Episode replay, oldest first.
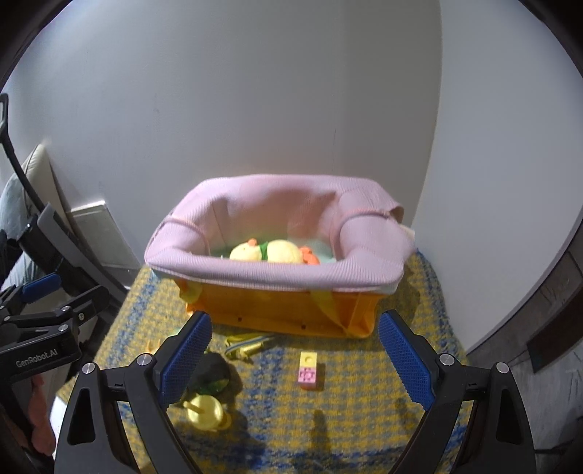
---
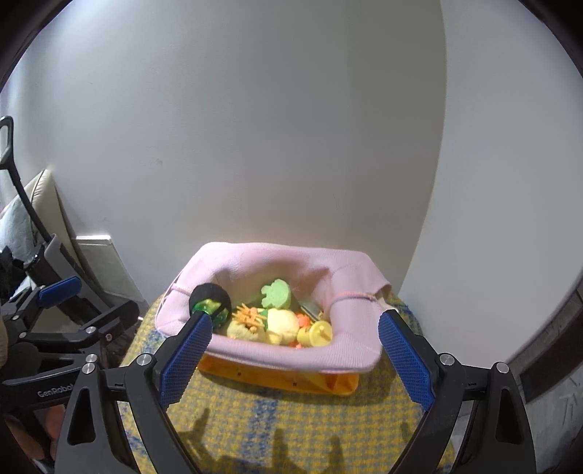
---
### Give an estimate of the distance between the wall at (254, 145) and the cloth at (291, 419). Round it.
0.46 m

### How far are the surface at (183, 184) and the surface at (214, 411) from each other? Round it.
0.44 m

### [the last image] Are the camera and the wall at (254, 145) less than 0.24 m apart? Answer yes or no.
no

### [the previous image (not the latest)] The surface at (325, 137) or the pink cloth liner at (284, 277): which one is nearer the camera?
the pink cloth liner at (284, 277)

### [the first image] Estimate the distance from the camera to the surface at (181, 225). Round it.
0.27 m

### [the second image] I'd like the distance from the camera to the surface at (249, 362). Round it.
0.23 m

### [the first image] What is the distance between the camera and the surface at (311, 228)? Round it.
0.37 m

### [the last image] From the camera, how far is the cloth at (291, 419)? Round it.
0.27 m

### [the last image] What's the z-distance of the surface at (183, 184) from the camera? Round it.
0.42 m

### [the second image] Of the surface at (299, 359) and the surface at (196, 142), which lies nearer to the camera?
the surface at (299, 359)

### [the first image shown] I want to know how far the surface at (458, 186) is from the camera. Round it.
0.34 m

